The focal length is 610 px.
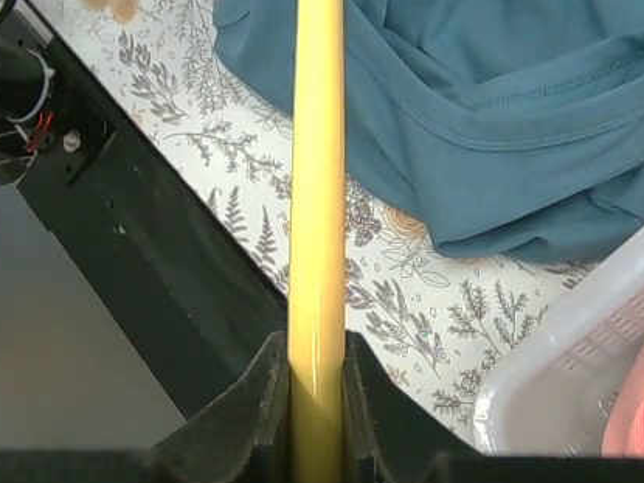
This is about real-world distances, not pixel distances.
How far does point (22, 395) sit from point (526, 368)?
45.9cm

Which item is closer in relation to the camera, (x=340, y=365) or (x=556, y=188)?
(x=340, y=365)

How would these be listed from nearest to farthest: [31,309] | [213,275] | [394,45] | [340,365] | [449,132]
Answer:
1. [340,365]
2. [449,132]
3. [394,45]
4. [213,275]
5. [31,309]

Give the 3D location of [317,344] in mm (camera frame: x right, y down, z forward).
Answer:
(-1, 20, 118)

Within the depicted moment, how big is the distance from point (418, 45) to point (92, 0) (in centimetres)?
31.9

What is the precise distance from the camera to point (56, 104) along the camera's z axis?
543 millimetres

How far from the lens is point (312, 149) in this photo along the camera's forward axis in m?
0.135

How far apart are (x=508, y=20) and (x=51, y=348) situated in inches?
17.43

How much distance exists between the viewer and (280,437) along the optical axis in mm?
81

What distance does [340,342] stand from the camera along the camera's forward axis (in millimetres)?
121

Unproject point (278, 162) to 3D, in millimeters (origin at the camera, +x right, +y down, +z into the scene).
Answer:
(-31, -57, 446)

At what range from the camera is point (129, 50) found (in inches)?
20.54

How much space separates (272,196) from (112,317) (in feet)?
0.575

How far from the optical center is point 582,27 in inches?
13.33

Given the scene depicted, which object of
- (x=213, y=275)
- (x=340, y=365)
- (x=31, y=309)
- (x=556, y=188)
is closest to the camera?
(x=340, y=365)

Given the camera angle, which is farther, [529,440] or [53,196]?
[53,196]

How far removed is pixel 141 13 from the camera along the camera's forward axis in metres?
0.520

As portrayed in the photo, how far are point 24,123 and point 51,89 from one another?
0.134 feet

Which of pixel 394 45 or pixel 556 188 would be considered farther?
pixel 394 45

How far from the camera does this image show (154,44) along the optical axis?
51.0cm

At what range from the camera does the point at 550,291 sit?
0.356m

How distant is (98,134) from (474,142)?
0.336 meters

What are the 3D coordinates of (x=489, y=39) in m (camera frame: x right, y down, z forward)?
(0.101, -0.122, 0.371)
